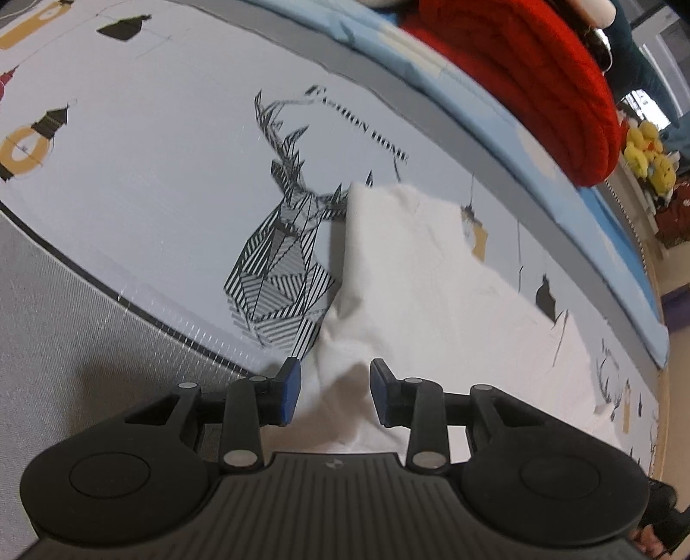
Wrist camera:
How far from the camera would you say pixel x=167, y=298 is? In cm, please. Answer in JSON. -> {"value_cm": 17.0}
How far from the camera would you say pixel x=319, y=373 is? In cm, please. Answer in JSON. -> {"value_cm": 18.6}
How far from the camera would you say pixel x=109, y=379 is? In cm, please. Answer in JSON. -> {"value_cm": 14.0}
